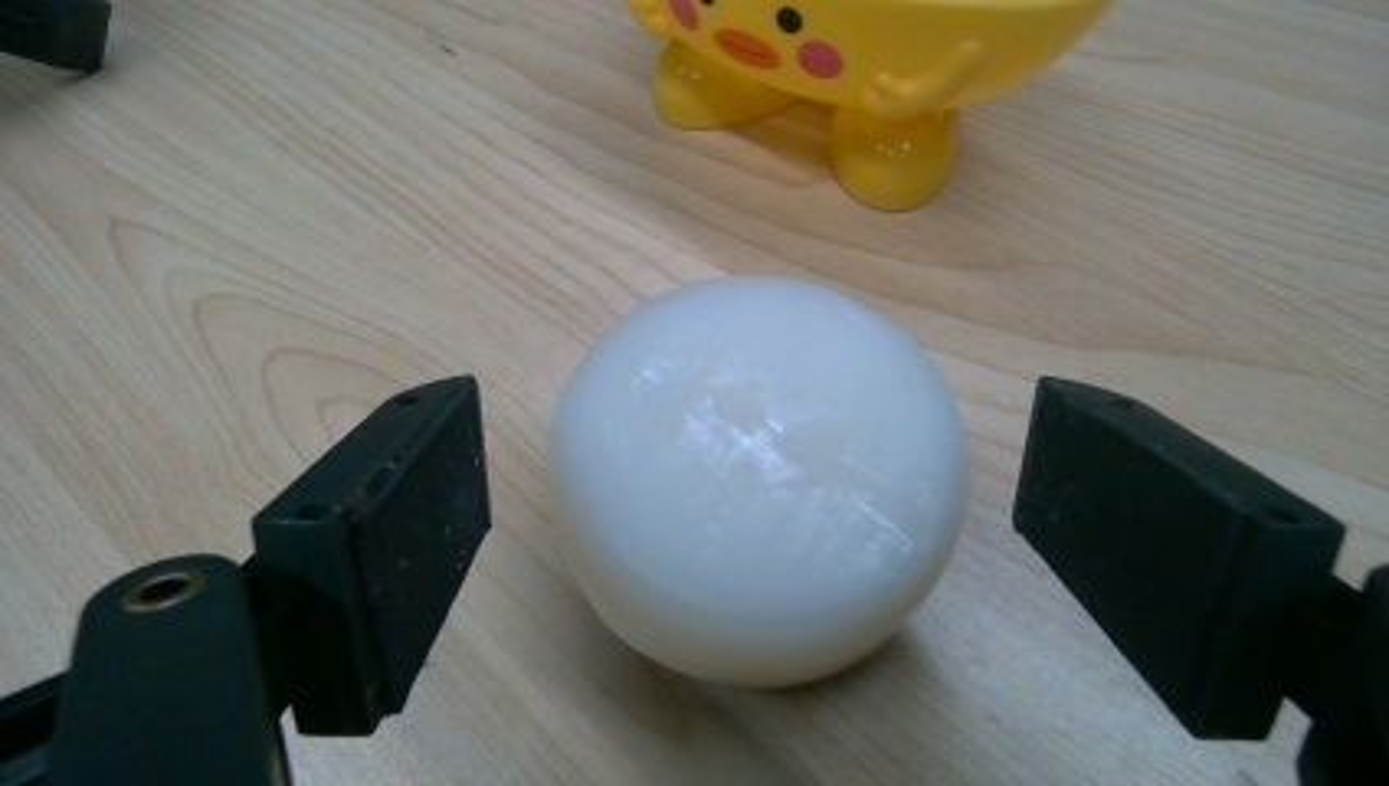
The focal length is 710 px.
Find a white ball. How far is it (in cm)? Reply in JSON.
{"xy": [758, 433], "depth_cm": 10.2}
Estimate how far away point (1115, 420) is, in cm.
8.1
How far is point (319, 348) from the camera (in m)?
0.164
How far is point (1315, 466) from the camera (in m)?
0.137
